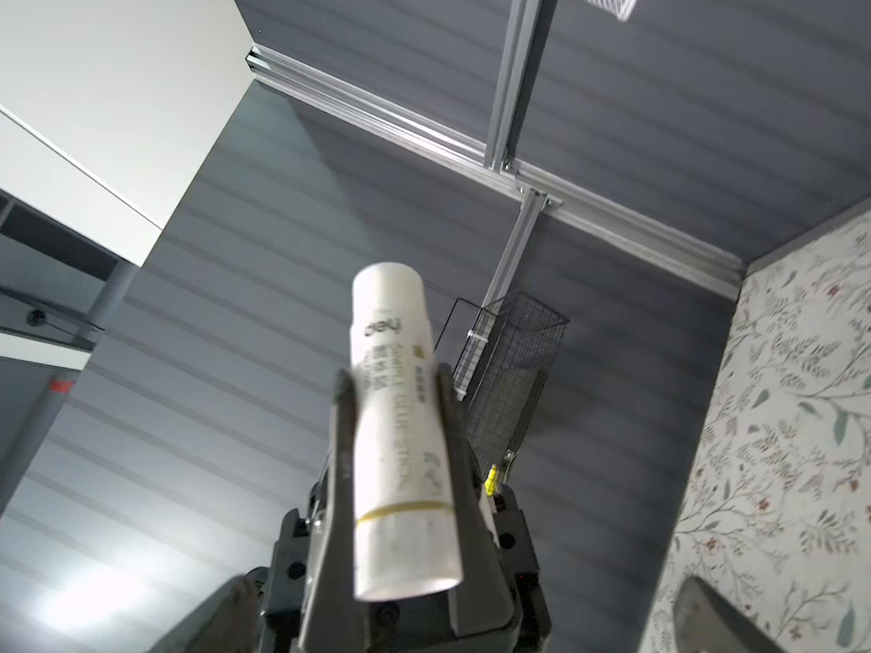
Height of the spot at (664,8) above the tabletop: 314 mm
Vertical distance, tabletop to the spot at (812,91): 133 mm
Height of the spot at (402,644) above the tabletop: 350 mm
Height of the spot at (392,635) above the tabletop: 354 mm
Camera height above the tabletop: 364 mm
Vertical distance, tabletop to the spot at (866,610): 0 mm
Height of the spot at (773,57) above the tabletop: 191 mm
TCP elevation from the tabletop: 346 mm
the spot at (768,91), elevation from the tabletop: 169 mm
